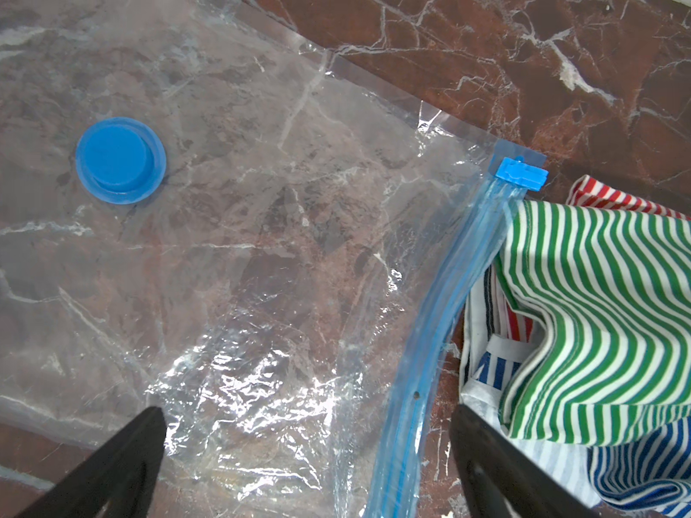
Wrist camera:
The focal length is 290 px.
1. To drag the round blue valve cap near (121, 152) toward the centre of the photo, which way should it be pulled, left or right?
Right.
2. If I flick the green-striped garment near (613, 276) sideways toward whichever left-or-right border of the image is closest, does it go right or left?
Right.
3. Hooking the green-striped garment near (613, 276) and towing it rightward across the picture would take it which way, toward the centre or away from the centre?
Away from the centre.
